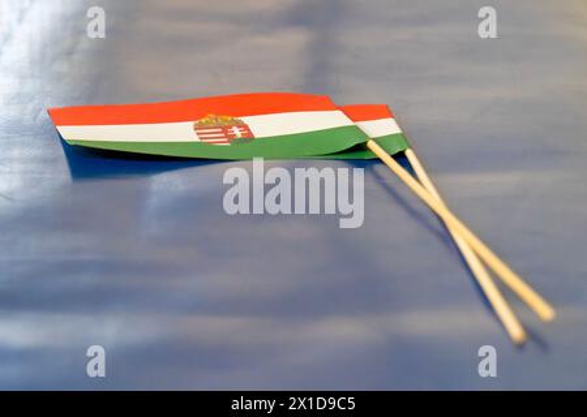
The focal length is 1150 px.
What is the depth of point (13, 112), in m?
0.683
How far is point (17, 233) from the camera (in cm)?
61.0
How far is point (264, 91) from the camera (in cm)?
70.8
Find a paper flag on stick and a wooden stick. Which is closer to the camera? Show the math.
Paper flag on stick: at (279, 140), depth ≈ 66.4 cm
Wooden stick: at (472, 261), depth ≈ 58.6 cm
Depths: 58.6 < 66.4
Answer: wooden stick
